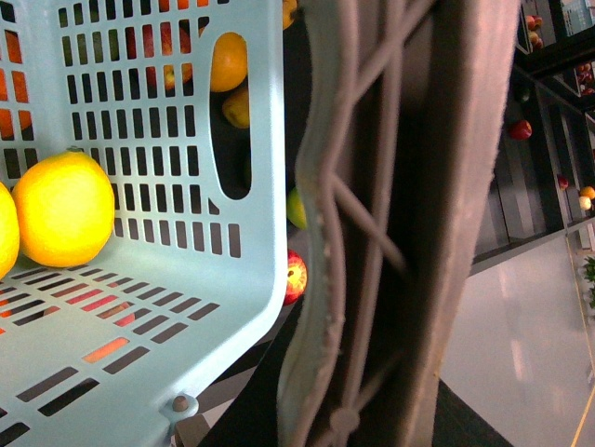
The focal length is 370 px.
camera range to the lemon near (64, 209) = 23.3 centimetres.
farther target (the surface at (28, 240), the surface at (131, 196)) = The surface at (131, 196).
the surface at (25, 399) depth value = 15.5 centimetres.
depth to the surface at (93, 169) = 25.1 centimetres.
